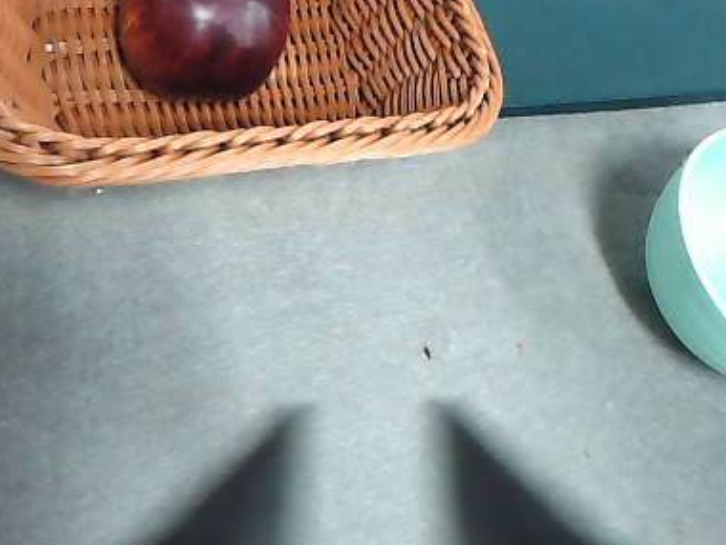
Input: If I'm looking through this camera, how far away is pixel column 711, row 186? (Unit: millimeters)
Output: 417
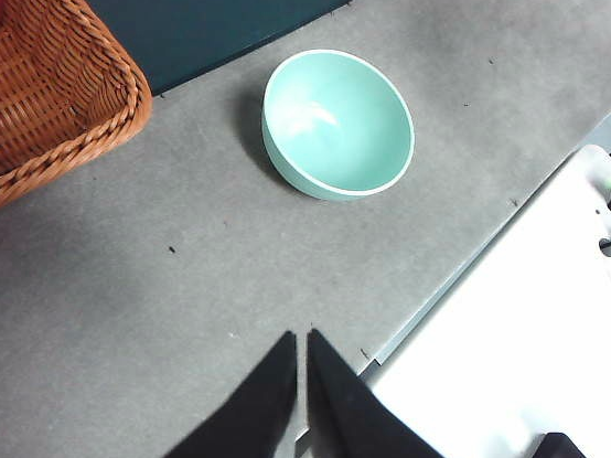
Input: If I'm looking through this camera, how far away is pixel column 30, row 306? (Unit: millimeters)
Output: 306
